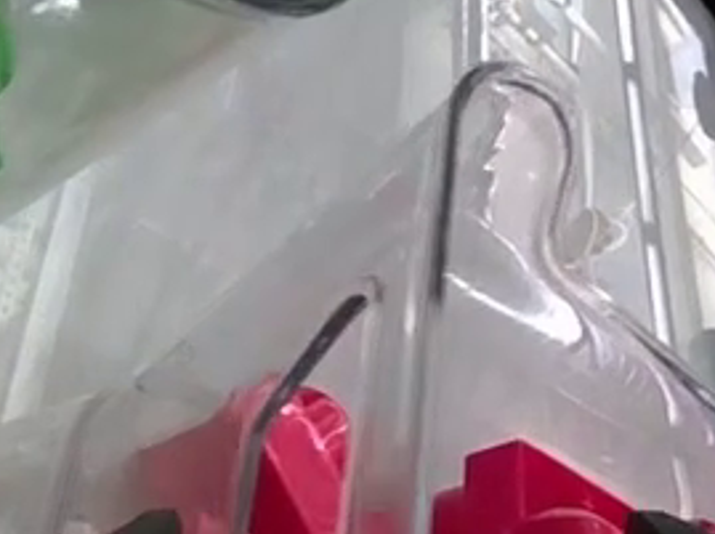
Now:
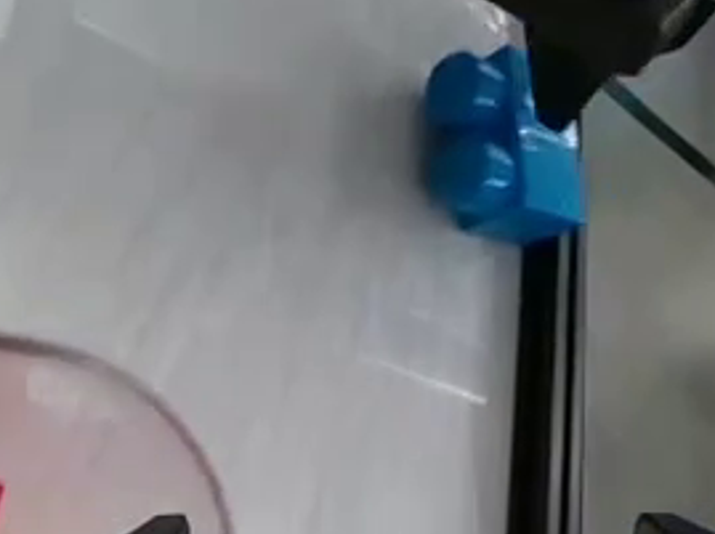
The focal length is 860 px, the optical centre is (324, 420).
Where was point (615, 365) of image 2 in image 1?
hidden
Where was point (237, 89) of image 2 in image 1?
[675, 339]
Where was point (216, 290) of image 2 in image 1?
[694, 469]
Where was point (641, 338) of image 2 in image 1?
hidden
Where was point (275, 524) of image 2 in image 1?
out of view
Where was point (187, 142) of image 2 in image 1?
[666, 374]
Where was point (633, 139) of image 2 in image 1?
hidden
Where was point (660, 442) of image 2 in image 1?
out of view
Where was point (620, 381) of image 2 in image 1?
out of view
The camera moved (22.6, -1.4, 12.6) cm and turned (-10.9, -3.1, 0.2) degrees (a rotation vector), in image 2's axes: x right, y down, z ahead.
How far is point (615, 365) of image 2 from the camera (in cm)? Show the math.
Match in image 1: hidden, so can't triangulate
Depth ≈ 201.5 cm
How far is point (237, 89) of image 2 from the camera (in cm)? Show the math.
Match in image 1: (675, 339)
Lens distortion: small
Corrected for the turn = (675, 339) rotated by (10.9, 3.1, -0.2) degrees = (745, 163)
Disparity in x = 745 − 237 = 508 px
Pixels from centre = 745 − 324 = 421 px
Depth = (focal length × move right − pixels from centre × move ahead) / disparity = (860 × 22.6 − 421 × 12.6) / 508 = (19436 − 5304.6) / 508 = 14131.4 / 508 = 27.8 cm
